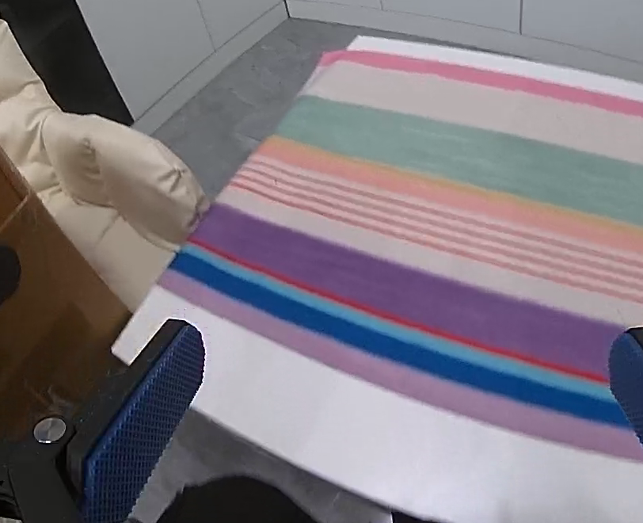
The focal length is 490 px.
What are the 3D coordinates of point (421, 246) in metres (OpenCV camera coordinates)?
(0.091, -0.013, 0.441)

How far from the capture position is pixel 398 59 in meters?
0.617

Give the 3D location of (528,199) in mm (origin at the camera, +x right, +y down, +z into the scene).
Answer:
(199, -57, 439)

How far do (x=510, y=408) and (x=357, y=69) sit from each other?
18.77 inches

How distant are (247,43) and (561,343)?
1.580m

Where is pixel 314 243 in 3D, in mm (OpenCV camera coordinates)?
(-6, -17, 470)

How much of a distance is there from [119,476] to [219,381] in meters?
0.342

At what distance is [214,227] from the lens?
509 millimetres

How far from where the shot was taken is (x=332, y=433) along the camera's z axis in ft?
1.193

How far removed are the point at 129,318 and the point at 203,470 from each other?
1.578 ft

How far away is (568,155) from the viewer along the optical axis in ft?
1.500

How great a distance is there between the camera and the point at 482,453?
326 millimetres

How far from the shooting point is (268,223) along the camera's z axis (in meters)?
0.498

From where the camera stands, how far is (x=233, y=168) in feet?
4.170

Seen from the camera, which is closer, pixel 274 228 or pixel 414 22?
pixel 274 228

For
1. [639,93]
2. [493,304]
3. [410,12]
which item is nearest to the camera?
[493,304]

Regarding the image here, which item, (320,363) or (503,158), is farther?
(503,158)

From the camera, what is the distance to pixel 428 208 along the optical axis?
463mm

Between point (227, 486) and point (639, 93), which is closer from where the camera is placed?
point (227, 486)

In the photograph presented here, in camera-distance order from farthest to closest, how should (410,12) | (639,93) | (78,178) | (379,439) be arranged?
(410,12) → (78,178) → (639,93) → (379,439)

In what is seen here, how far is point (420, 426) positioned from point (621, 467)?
15.6 cm

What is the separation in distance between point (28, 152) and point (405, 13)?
122.6cm

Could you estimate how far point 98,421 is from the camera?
0.080m
